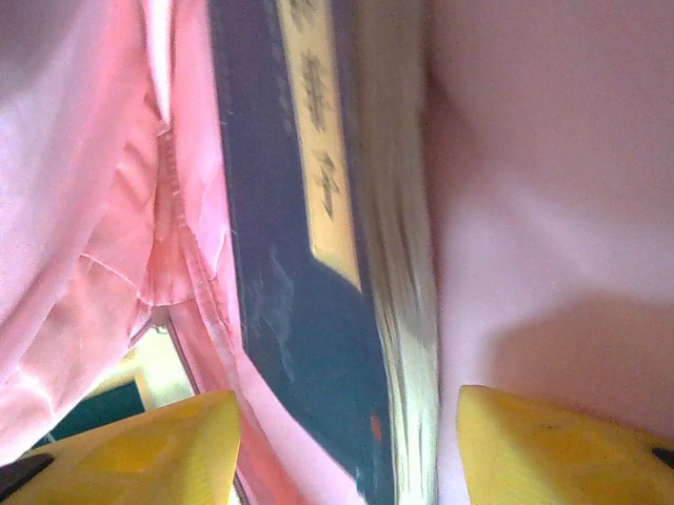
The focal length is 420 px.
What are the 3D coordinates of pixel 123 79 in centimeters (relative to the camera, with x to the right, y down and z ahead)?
(-12.0, -10.0, 23.2)

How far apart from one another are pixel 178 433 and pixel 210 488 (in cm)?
1.4

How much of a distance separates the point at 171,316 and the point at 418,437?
0.623 ft

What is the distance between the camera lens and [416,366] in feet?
0.339

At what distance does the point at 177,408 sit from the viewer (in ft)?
0.264

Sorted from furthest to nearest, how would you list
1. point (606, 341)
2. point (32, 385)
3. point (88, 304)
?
point (88, 304) > point (32, 385) > point (606, 341)

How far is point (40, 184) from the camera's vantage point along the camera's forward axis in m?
0.186

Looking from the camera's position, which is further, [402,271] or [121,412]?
[121,412]

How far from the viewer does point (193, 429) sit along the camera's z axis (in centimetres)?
7.1

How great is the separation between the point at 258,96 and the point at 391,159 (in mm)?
54

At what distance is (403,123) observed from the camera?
9.0 centimetres

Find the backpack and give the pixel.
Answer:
(547, 159)

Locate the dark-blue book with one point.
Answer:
(284, 295)

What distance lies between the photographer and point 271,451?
0.210 m

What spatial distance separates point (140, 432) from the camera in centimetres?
7.1

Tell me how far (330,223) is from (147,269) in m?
0.184

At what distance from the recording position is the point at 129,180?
25.2cm

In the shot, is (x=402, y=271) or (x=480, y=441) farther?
(x=402, y=271)

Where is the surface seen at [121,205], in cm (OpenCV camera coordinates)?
(-12.7, -3.0, 24.5)
